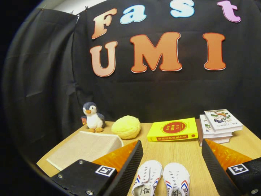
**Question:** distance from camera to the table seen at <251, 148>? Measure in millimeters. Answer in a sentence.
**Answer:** The z-distance from the camera to the table seen at <251, 148> is 236 mm.

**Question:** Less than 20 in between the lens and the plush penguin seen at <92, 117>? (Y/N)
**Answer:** N

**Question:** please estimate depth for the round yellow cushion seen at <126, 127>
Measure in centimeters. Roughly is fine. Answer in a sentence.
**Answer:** The estimated depth of the round yellow cushion seen at <126, 127> from the camera is 58 cm.

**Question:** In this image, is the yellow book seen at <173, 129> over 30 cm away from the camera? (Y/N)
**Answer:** Y

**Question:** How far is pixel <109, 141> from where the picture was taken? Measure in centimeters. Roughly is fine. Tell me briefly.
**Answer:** Along the camera's viewing axis, pixel <109, 141> is 35 cm out.

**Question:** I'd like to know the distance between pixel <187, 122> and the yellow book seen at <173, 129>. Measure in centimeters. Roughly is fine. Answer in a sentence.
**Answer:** A string stretched from pixel <187, 122> to the yellow book seen at <173, 129> would measure 9 cm.

